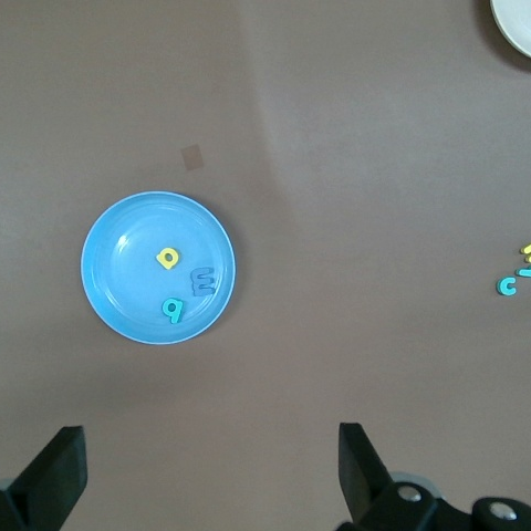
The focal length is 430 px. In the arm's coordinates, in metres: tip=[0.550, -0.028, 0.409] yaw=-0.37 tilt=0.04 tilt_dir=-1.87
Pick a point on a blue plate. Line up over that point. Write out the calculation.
Blue plate: at (157, 260)
Spot straight below the gripper: (232, 280)
Offset right in the image ≈ -0.099 m
Offset up in the image ≈ 0.027 m
Image right, in the arm's axes = (cos(yaw), sin(yaw)) = (cos(-0.37), sin(-0.37)) = (0.932, -0.362)
Image up, in the arm's axes = (-sin(yaw), cos(yaw)) = (0.362, 0.932)
Move = offset right * image right + offset up * image up = -0.099 * (0.932, -0.362) + 0.027 * (0.362, 0.932) = (-0.082, 0.061) m
Target = tip + move = (0.550, -0.028) + (-0.082, 0.061) = (0.468, 0.033) m
Distance to move = sqrt((-0.082)^2 + 0.061^2) = 0.102 m
Lined up before moving (within 0.02 m)? 0.102 >= 0.02, so no
